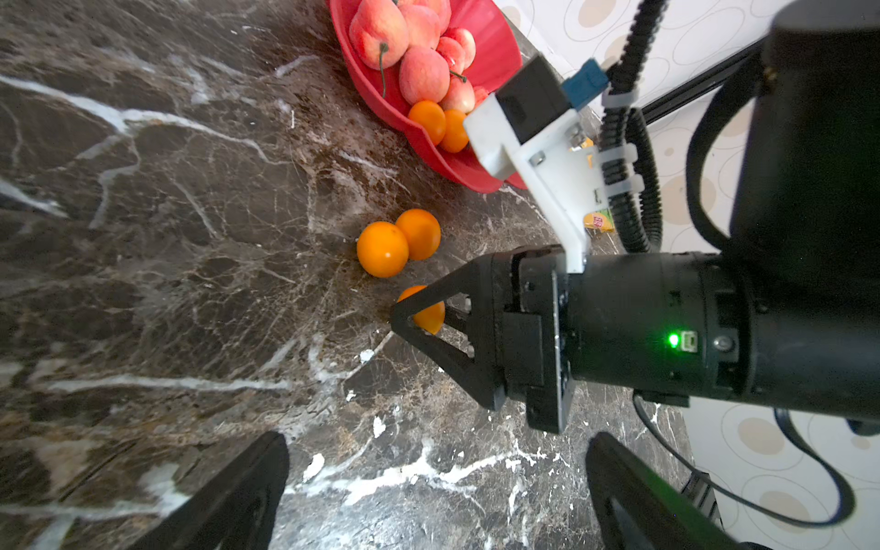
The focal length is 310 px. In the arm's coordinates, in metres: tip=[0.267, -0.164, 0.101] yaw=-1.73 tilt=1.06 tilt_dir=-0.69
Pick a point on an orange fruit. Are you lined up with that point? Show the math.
Orange fruit: pixel (383, 249)
Going straight down, the gripper lands at: (316, 432)
Error right in the picture ≈ 0.015 m
Error up in the picture ≈ 0.092 m
Picture right, in the arm's axes = (cos(yaw), sin(yaw)) = (cos(-1.73), sin(-1.73)) = (-0.159, -0.987)
Picture up, in the arm's axes = (-sin(yaw), cos(yaw)) = (0.987, -0.159)
Move = error right × picture right + error up × picture up = 0.015 × (-0.159, -0.987) + 0.092 × (0.987, -0.159) = (0.088, -0.029) m
Target = tip + move = (0.267, -0.164) + (0.088, -0.029) = (0.355, -0.193) m
Length of the move = √(0.088² + (-0.029)²) = 0.093 m
Lined up (within 0.02 m)? 0.093 ≥ 0.02, so no
